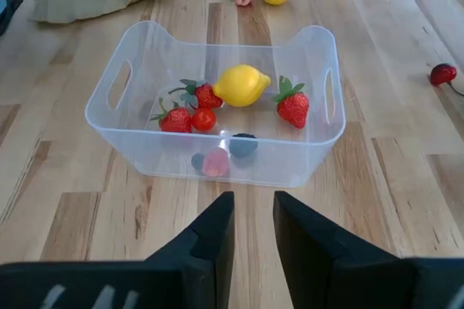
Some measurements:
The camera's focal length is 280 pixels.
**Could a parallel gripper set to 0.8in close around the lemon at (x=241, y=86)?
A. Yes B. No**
B

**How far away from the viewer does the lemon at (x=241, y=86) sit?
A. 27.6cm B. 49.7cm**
A

